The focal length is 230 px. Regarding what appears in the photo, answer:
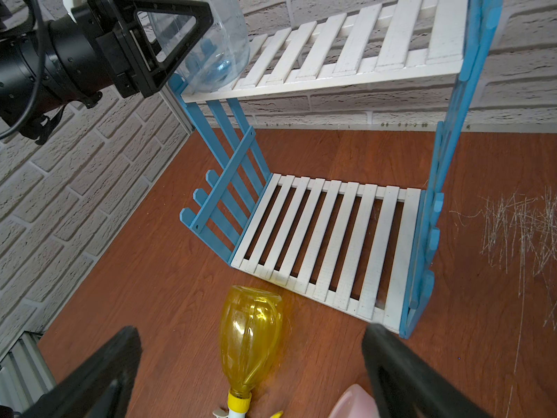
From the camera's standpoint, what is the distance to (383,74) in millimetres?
184

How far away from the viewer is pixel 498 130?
471 millimetres

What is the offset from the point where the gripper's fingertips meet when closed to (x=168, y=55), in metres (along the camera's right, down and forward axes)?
(-0.091, -0.179, 0.106)

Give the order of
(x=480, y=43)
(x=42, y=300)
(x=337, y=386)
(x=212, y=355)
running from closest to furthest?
1. (x=480, y=43)
2. (x=337, y=386)
3. (x=212, y=355)
4. (x=42, y=300)

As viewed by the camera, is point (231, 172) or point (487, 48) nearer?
point (487, 48)

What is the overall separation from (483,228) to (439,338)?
0.164 meters

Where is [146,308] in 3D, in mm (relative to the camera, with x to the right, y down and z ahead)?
(-277, 193, 466)

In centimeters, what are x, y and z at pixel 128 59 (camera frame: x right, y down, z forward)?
(-12.8, -11.8, 18.4)

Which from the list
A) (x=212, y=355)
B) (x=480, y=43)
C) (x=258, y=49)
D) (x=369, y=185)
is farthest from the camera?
(x=369, y=185)

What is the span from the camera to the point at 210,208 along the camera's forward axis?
0.365m

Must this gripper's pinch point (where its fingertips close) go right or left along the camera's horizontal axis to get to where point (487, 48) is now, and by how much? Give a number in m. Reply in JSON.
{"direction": "right", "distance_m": 0.135}

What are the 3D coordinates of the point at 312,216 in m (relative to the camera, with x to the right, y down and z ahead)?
(0.060, 0.012, 0.448)

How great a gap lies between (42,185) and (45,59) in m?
0.506

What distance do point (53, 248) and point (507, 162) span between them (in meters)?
0.967

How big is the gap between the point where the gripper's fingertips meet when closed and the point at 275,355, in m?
0.305

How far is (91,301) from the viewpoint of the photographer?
51.8 cm

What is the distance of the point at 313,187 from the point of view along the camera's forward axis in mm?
479

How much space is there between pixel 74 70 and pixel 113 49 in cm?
4.9

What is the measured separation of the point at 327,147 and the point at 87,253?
70.9 cm

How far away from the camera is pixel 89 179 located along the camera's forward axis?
597mm

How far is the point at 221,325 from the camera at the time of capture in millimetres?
319

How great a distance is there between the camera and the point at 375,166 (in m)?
0.487

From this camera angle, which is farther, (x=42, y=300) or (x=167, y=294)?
(x=42, y=300)

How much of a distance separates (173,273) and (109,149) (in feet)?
1.355

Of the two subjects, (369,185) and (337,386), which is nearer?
(337,386)

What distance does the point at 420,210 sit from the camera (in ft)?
1.298

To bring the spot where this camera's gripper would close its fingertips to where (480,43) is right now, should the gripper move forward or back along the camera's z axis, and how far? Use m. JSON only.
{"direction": "forward", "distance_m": 0.059}
